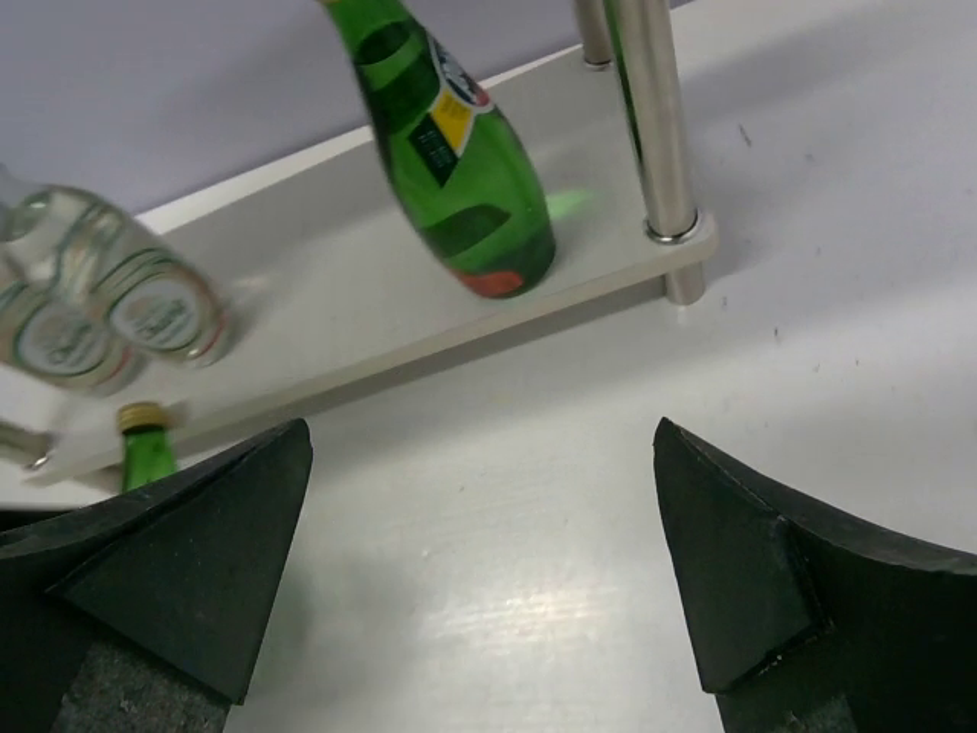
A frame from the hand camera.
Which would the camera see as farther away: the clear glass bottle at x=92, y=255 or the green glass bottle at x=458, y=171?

the clear glass bottle

